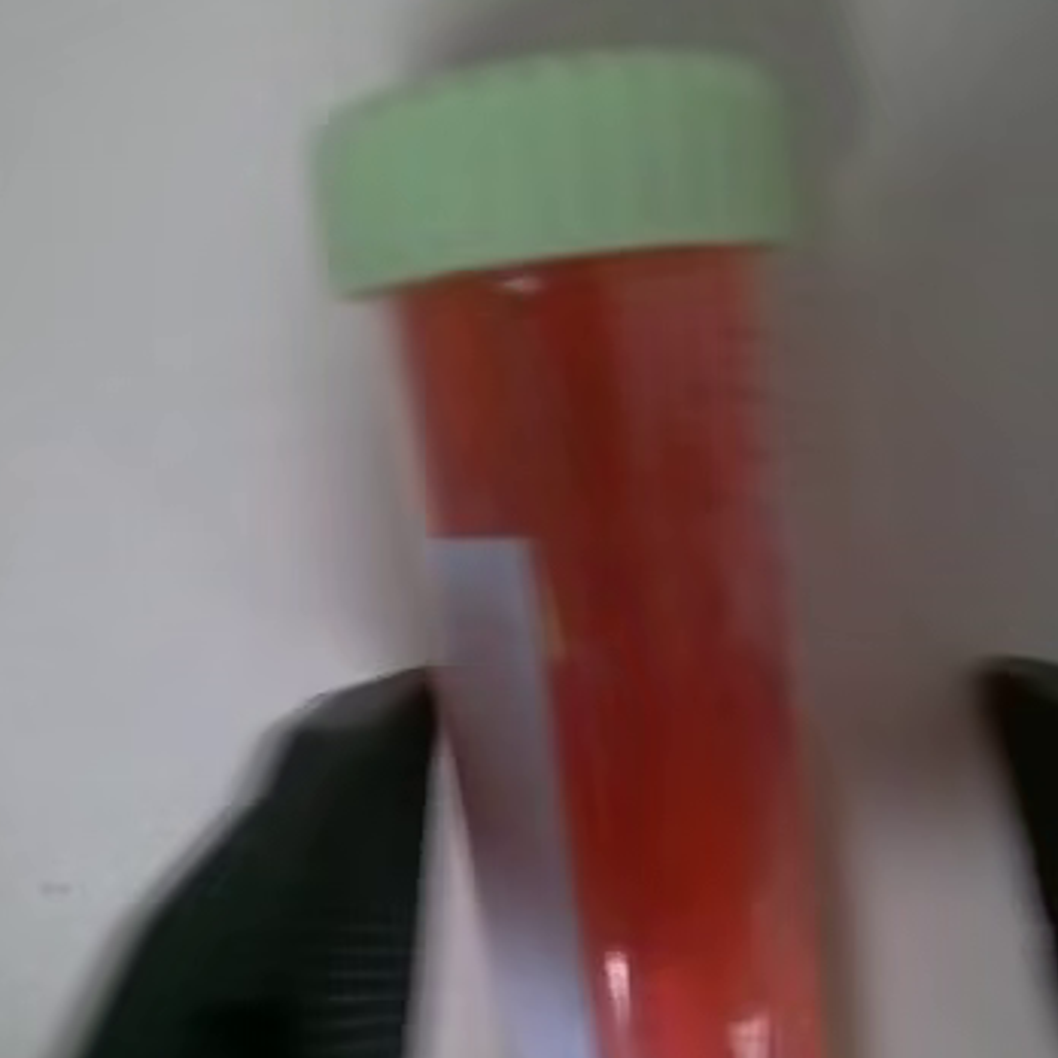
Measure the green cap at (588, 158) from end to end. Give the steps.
True size ≈ 3.2 cm
Edge pixels: (321, 192), (786, 134)
Size in the image = √((786 − 321)² + (192 − 134)²) = 469 px
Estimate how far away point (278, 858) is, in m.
0.08
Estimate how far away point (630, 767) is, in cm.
9.1
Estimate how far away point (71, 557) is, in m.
0.11
